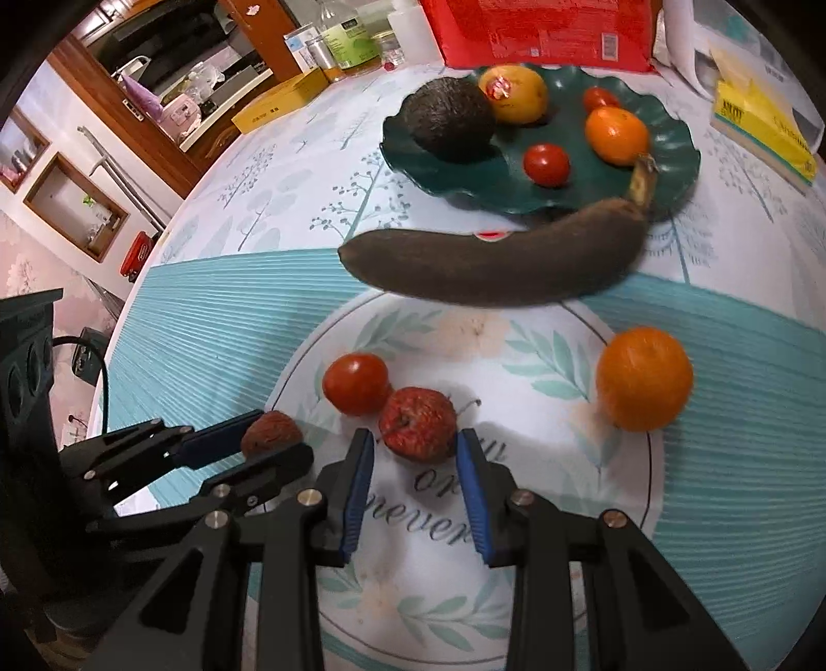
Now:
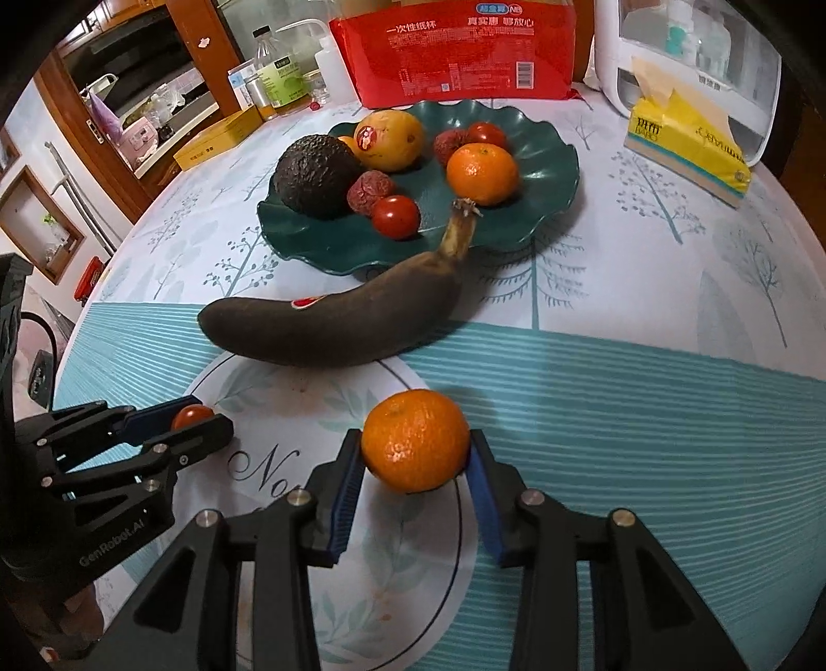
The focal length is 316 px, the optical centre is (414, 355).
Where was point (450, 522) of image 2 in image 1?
[643, 463]
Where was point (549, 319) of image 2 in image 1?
[696, 277]
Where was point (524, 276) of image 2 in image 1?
[669, 235]
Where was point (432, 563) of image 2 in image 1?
[626, 508]
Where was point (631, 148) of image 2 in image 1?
[717, 128]
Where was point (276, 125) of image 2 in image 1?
[347, 85]
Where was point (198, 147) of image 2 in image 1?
[260, 108]
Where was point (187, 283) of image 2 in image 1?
[285, 230]
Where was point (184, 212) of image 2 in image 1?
[259, 166]
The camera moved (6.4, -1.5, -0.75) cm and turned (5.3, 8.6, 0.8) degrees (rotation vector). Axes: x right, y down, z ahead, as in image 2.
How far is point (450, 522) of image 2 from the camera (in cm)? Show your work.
Same point in image 1: (643, 463)
Lens distortion: too large to triangulate
Depth by eye ≈ 11.5 cm
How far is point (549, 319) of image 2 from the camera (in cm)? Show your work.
Same point in image 1: (696, 277)
Lens distortion: too large to triangulate
Depth by eye ≈ 14.6 cm
